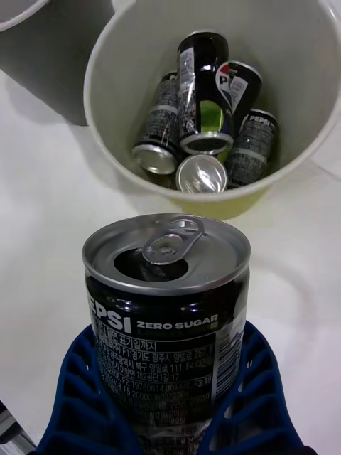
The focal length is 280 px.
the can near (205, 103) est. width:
4.9 centimetres
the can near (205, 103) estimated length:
11.7 centimetres
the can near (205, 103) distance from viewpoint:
26.5 centimetres
